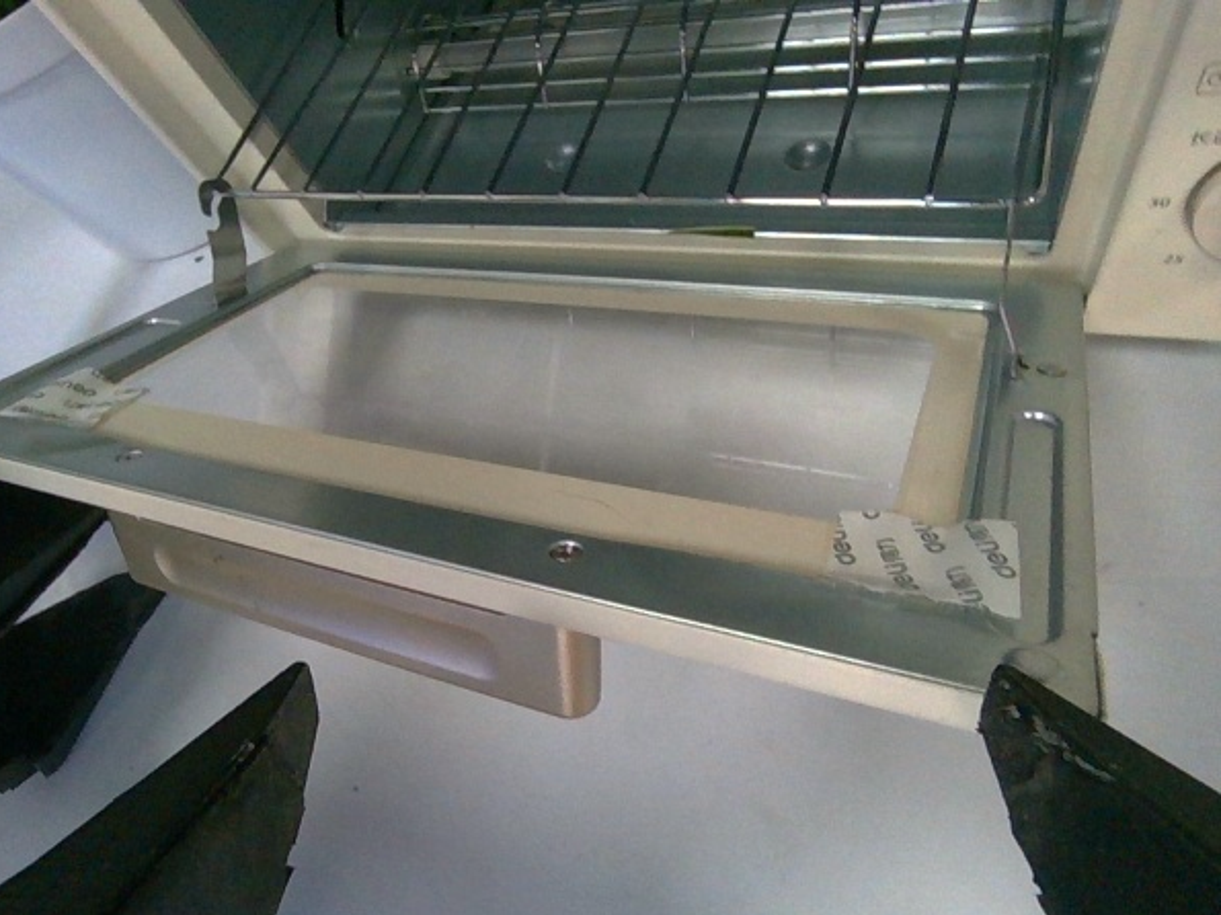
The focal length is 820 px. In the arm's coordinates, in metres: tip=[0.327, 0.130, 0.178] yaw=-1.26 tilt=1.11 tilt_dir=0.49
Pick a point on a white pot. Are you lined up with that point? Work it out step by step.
White pot: at (15, 91)
Where the gripper would land, going straight down: (771, 861)
Gap right in the image ≈ -0.249 m
Gap up in the image ≈ 0.277 m
Image right, in the arm's axes = (cos(yaw), sin(yaw)) = (cos(-1.26), sin(-1.26)) = (0.306, -0.952)
Image up, in the arm's axes = (-sin(yaw), cos(yaw)) = (0.952, 0.306)
Move = gap right * image right + gap up * image up = -0.249 * (0.306, -0.952) + 0.277 * (0.952, 0.306) = (0.188, 0.322) m
Target = tip + move = (0.327, 0.130) + (0.188, 0.322) = (0.515, 0.452) m
Distance to move = sqrt(0.188^2 + 0.322^2) = 0.373 m
Lined up (within 0.02 m)? 0.373 >= 0.02, so no
